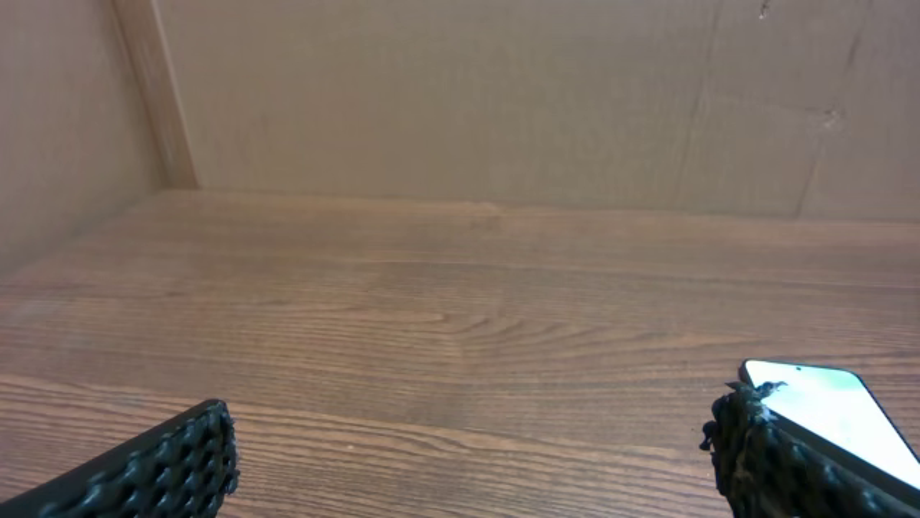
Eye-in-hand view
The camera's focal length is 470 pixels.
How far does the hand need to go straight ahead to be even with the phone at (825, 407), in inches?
Around 6.2 in forward.

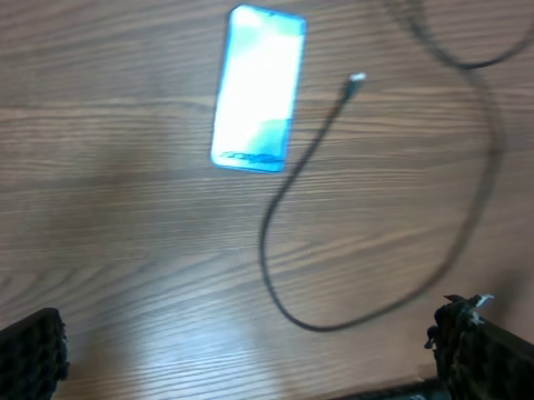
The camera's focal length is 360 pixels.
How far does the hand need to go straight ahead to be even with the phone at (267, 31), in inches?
Around 12.6 in forward.

